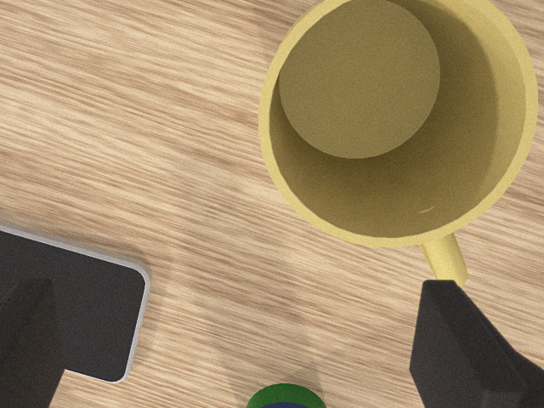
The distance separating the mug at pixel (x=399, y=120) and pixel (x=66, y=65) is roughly 0.149 meters.
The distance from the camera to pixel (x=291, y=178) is 0.170 meters.
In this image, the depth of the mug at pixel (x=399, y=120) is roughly 0.242 meters.
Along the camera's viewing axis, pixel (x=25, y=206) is 0.267 meters out.
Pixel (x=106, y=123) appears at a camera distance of 0.252 meters.
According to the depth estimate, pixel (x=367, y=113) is 0.241 meters from the camera.
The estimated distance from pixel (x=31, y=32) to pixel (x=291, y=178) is 0.149 meters.
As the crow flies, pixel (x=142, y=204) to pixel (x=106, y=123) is 0.042 meters.
